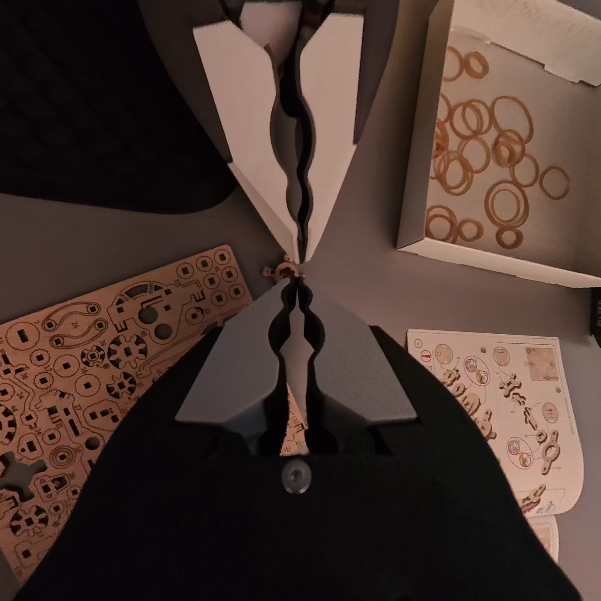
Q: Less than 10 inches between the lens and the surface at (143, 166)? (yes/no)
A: Yes.
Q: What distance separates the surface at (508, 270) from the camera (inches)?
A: 7.8 inches.
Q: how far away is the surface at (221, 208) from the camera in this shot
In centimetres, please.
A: 16.9 centimetres.
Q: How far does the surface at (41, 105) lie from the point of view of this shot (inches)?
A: 5.3 inches.
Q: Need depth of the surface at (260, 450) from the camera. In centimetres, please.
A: 16.9 centimetres.
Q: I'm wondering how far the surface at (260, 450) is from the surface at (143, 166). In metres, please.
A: 0.191 metres.
